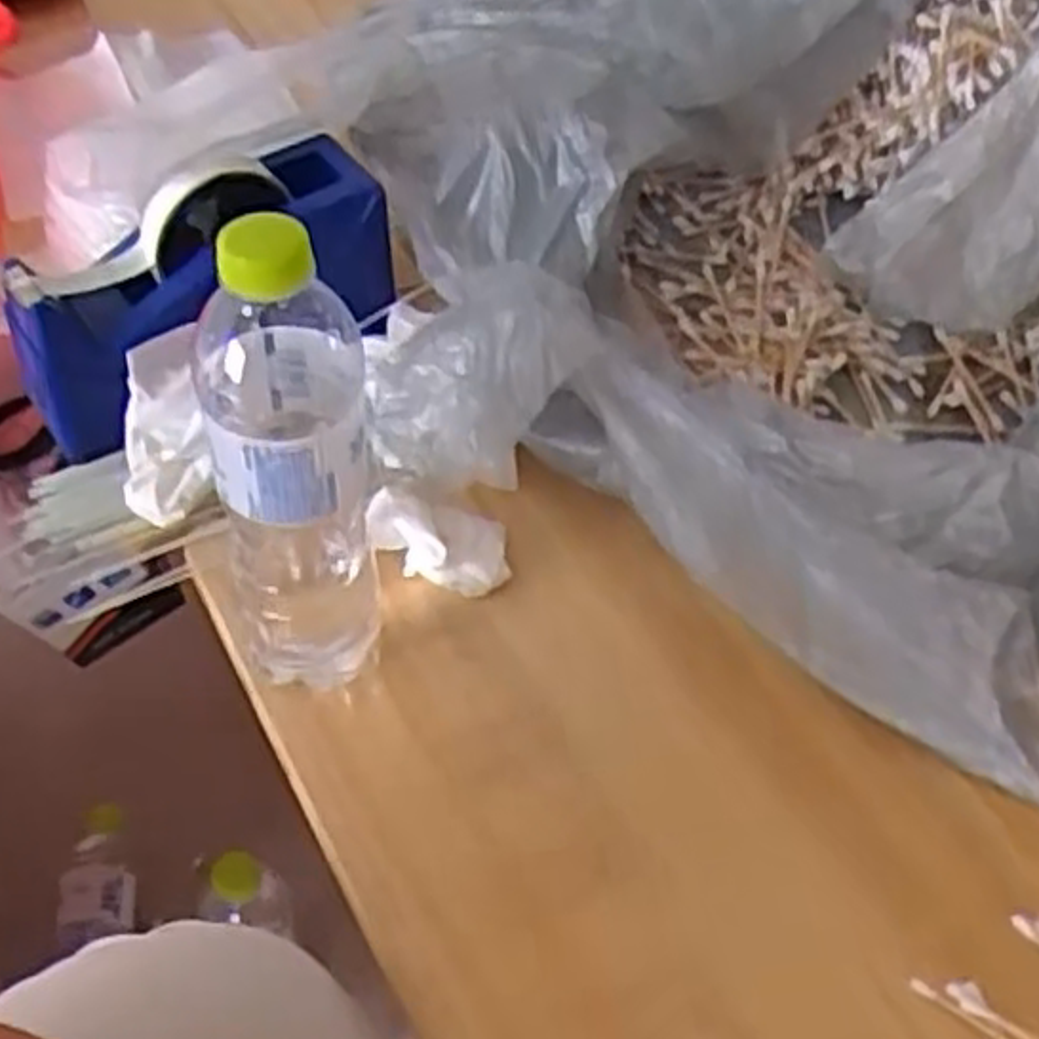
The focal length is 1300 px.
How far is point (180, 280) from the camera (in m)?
0.66
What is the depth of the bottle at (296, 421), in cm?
54.4
